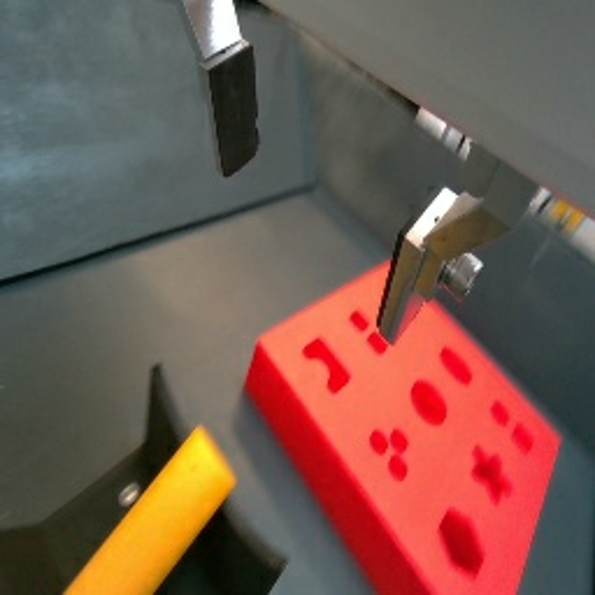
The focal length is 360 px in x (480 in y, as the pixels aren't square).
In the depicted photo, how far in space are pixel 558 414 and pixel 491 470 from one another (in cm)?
22.6

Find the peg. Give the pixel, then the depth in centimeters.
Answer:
(152, 517), 19.2 centimeters

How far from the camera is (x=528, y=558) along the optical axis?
1.100 ft

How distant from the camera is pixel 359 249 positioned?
0.55 m

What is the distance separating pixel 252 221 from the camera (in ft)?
1.63

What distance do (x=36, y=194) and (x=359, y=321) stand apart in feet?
1.05

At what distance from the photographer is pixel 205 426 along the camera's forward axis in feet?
0.99

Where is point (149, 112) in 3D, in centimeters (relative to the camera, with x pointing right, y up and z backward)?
(-16.1, 15.8, -41.1)

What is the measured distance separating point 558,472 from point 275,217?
42.4 cm

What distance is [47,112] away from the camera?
338 mm

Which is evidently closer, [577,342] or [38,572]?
[38,572]

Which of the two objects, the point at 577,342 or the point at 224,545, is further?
the point at 577,342

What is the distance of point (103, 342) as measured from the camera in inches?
12.34

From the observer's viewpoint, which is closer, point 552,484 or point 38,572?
point 38,572

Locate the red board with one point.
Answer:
(431, 431)

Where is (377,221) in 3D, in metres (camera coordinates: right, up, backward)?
(0.138, 0.090, -0.578)

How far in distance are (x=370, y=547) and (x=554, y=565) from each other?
8.35 inches

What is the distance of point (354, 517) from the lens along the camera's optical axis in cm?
27.0

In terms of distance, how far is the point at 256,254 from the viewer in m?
0.46
